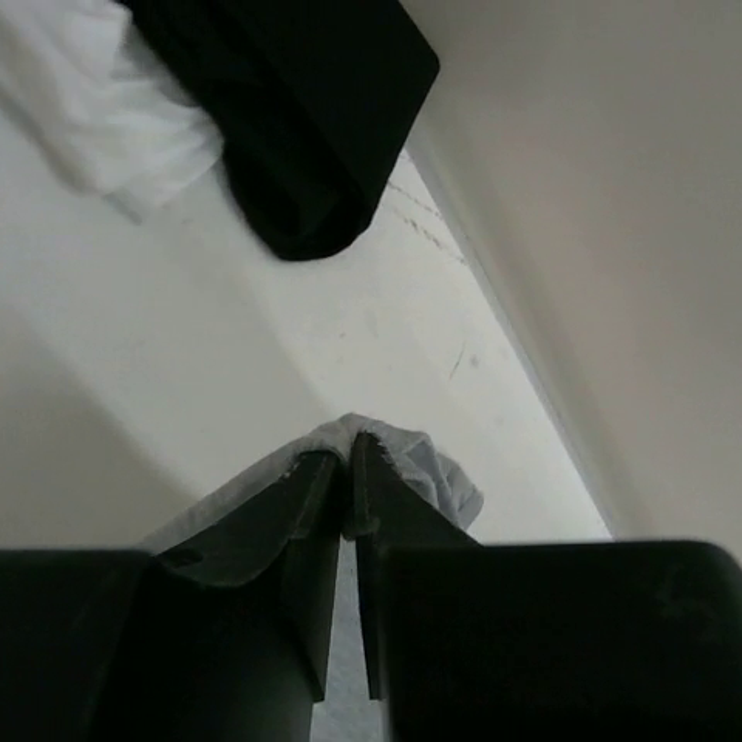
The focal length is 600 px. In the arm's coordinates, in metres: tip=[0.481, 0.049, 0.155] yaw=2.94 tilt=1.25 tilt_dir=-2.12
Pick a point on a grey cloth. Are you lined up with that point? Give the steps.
Grey cloth: pixel (348, 718)
Where the gripper would land if it went straight down: (111, 474)
Gap right in the image ~ 0.133 m
Gap up in the image ~ -0.120 m
Image right, in the arm's axes = (cos(yaw), sin(yaw)) = (cos(2.94), sin(2.94)) = (-0.980, 0.200)
Image up, in the arm's axes = (-sin(yaw), cos(yaw)) = (-0.200, -0.980)
Move = gap right * image right + gap up * image up = 0.133 * (-0.980, 0.200) + (-0.120) * (-0.200, -0.980) = (-0.106, 0.144) m
Goal = tip + move = (0.481, 0.049) + (-0.106, 0.144) = (0.375, 0.193) m
Length of the move = sqrt((-0.106)**2 + 0.144**2) = 0.179 m
Lined up (within 0.02 m)? 0.179 >= 0.02, so no
